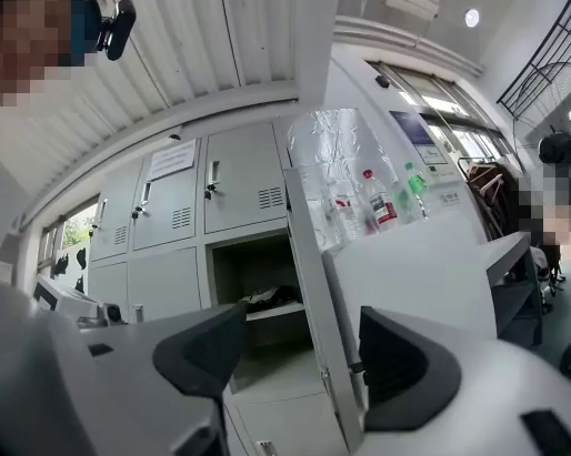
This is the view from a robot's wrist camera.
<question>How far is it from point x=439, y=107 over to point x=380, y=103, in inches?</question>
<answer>about 73.7 in</answer>
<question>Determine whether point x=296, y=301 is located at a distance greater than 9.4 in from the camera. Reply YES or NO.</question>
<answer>YES</answer>
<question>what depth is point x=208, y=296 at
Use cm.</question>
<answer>about 41.7 cm</answer>
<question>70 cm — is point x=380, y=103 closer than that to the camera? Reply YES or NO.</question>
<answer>NO</answer>
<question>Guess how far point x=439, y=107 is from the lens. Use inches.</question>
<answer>about 68.4 in</answer>
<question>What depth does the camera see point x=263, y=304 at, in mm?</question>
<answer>about 465 mm</answer>
